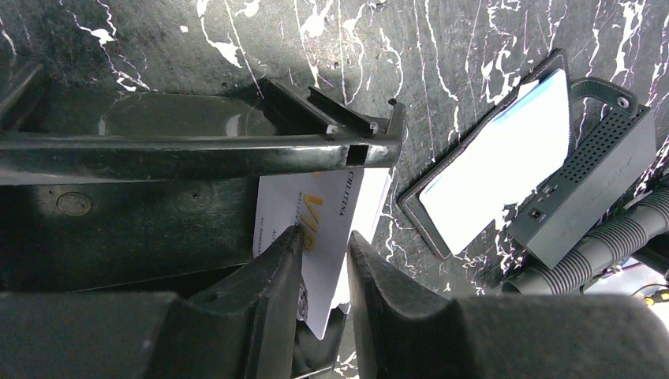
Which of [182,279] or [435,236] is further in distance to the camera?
[435,236]

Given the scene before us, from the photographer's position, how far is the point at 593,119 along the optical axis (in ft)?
1.011

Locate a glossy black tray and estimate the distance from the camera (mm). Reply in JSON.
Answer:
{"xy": [158, 150], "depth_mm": 76}

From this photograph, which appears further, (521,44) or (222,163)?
(521,44)

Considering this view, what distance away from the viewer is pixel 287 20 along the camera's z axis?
0.487 feet

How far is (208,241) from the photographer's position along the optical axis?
0.615 feet

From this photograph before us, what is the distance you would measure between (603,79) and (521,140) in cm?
10.7

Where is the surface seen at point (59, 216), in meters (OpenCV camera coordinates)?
(-0.116, 0.010, 0.146)

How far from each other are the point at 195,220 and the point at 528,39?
0.769 feet

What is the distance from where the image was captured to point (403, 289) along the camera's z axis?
8.0 cm

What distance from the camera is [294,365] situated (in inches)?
6.02

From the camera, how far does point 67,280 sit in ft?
0.531

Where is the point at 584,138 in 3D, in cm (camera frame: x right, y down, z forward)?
(24.3, -5.1, 31.9)

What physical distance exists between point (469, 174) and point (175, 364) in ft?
0.799

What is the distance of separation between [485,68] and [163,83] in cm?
18.8

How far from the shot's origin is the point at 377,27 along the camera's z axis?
0.555 feet

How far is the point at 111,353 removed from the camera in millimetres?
30

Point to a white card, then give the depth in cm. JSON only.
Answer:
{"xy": [312, 204], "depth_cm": 13.9}

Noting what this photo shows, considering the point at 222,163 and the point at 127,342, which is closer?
the point at 127,342
